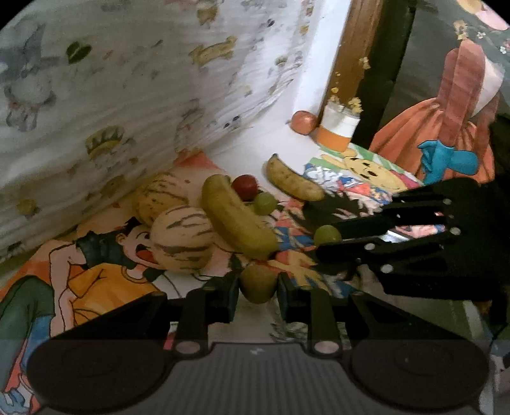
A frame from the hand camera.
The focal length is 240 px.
1. How far into the scene is the orange-and-white cup, counting from the camera, in centimetres? Format: JSON
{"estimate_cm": 46.8}
2. How wide does the hand have to open to take the orange fruit at (303, 122), in centimetres? Format: JSON
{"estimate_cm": 6.3}
